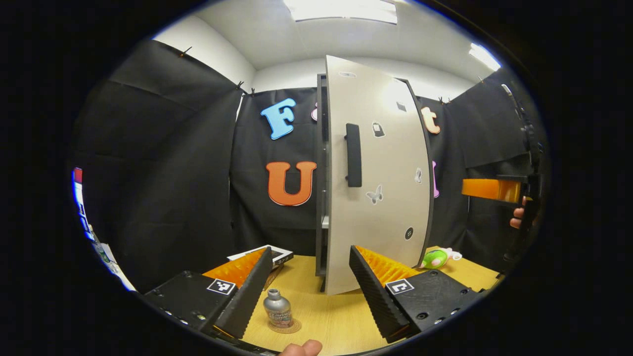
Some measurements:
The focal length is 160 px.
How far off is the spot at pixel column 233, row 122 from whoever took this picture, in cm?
94.1 centimetres
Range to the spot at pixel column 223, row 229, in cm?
83.9 centimetres
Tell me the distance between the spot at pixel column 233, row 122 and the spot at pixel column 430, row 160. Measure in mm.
1150 millimetres
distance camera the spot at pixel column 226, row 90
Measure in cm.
83.7 centimetres
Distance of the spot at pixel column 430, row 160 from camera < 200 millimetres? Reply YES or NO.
NO
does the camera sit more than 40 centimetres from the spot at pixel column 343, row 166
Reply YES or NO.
NO
